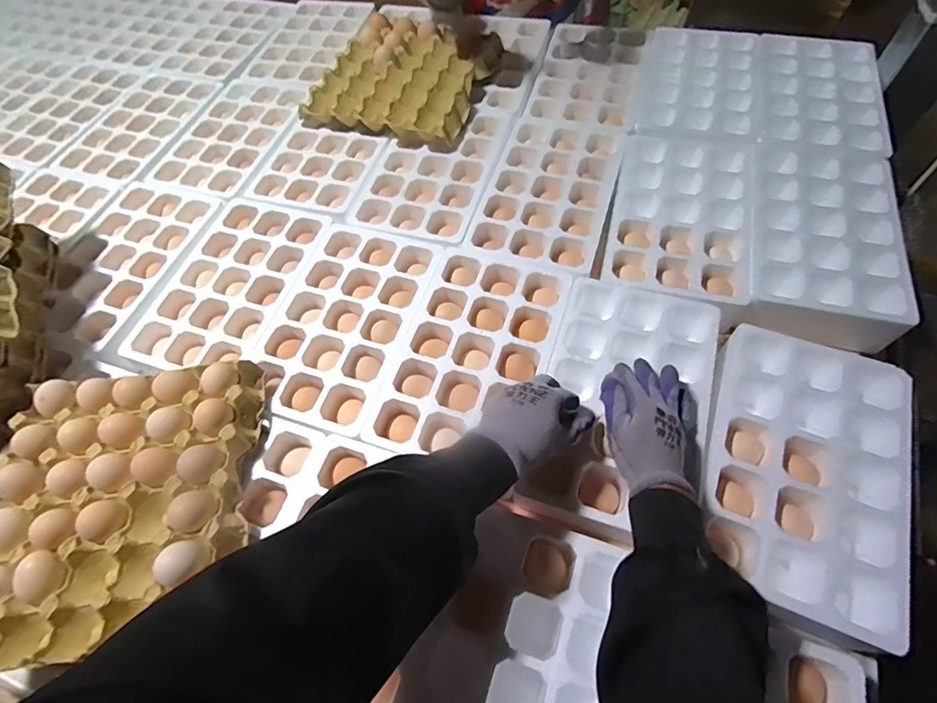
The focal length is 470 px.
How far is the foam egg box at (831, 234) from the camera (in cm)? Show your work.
Opposite edges: (834, 149), (835, 347)
Physical span ~ 27.5 cm
Span in pixels = sqrt((835 - 834)**2 + (347 - 149)**2) = 198 px
Distance = focal length * physical span / span in pixels = 470 * 27.5 / 198 = 65.3 cm
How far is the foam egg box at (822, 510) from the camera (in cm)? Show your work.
Opposite edges: (812, 343), (807, 630)
Physical span ~ 31.0 cm
Span in pixels = sqrt((812 - 807)**2 + (630 - 343)**2) = 287 px
Distance = focal length * physical span / span in pixels = 470 * 31.0 / 287 = 50.8 cm
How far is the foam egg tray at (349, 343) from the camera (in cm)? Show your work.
Opposite edges: (393, 236), (291, 419)
Physical span ~ 28.2 cm
Span in pixels = sqrt((393 - 291)**2 + (419 - 236)**2) = 210 px
Distance = focal length * physical span / span in pixels = 470 * 28.2 / 210 = 63.1 cm
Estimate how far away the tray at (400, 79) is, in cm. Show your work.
Opposite edges: (311, 87), (468, 115)
Physical span ~ 28.6 cm
Span in pixels = sqrt((468 - 311)**2 + (115 - 87)**2) = 159 px
Distance = focal length * physical span / span in pixels = 470 * 28.6 / 159 = 84.5 cm
